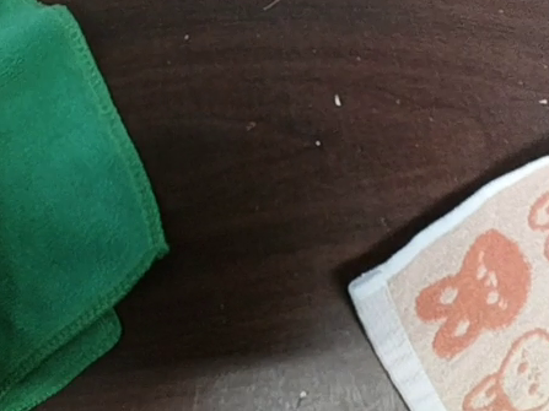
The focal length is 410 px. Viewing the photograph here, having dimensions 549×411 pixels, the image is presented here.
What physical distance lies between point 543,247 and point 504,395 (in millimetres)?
79

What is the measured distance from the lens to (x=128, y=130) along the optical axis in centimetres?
16.2

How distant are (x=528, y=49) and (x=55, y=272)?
260 millimetres

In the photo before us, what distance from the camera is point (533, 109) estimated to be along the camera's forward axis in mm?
188

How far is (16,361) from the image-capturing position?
0.14 meters

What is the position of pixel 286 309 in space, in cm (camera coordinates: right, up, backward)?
(0.5, -4.2, -16.3)

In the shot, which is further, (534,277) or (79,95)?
(534,277)

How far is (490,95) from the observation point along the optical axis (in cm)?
18.5

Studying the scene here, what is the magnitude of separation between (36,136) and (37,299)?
0.07 meters

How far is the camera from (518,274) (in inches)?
6.94

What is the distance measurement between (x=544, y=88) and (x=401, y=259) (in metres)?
0.13

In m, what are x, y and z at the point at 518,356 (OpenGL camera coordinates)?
(0.124, -0.075, -0.174)

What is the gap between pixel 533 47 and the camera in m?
0.19

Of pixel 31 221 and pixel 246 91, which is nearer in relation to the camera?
pixel 31 221

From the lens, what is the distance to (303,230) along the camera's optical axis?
16.7 centimetres

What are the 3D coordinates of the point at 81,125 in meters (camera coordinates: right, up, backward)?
(-0.079, 0.033, -0.155)

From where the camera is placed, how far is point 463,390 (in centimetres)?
16.8

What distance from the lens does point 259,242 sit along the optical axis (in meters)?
0.16

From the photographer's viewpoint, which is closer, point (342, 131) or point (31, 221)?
point (31, 221)

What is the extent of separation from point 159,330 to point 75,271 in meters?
0.04

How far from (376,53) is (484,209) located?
0.09 metres
